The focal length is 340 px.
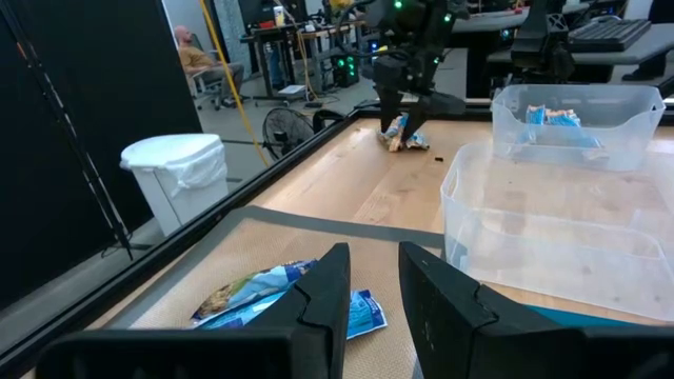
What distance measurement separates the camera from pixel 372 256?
362mm

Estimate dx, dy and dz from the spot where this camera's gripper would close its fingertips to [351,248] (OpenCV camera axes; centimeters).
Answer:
(0.2, 4.3, 26.7)

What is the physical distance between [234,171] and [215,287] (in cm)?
250.9

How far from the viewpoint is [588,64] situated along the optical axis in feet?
2.70

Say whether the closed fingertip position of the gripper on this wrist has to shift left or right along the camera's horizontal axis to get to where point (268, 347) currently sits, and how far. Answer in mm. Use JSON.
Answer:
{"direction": "left", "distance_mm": 17}

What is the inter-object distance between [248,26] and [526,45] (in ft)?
14.37

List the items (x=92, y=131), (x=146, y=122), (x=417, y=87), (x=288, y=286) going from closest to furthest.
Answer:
(x=288, y=286)
(x=417, y=87)
(x=92, y=131)
(x=146, y=122)

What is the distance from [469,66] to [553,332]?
1265 millimetres

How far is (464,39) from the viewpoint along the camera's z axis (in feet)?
3.68

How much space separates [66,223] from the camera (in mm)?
1733

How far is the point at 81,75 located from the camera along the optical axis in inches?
66.76

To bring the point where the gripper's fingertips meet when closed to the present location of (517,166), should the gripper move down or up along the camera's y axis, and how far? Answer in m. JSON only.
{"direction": "up", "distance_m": 0.058}

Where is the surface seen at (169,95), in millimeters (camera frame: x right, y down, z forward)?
(-1096, -628, 2172)

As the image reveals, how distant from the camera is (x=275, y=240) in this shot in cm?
40.7

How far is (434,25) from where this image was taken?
48.6 centimetres

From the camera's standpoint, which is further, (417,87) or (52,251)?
(52,251)

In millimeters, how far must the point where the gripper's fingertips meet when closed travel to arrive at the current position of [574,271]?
254

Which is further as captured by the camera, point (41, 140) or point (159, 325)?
point (41, 140)

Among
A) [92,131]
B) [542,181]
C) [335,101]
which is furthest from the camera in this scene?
[335,101]

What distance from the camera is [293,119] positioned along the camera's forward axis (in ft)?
7.08

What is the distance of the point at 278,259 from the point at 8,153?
1.80 m

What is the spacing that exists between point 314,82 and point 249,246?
4.30 meters

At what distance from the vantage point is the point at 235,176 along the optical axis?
2.63m

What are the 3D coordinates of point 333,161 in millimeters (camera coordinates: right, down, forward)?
(-11, -55, 593)

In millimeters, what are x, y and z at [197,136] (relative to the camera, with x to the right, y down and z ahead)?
(-732, -292, 1746)

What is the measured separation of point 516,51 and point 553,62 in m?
0.06

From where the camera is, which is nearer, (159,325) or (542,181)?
(159,325)
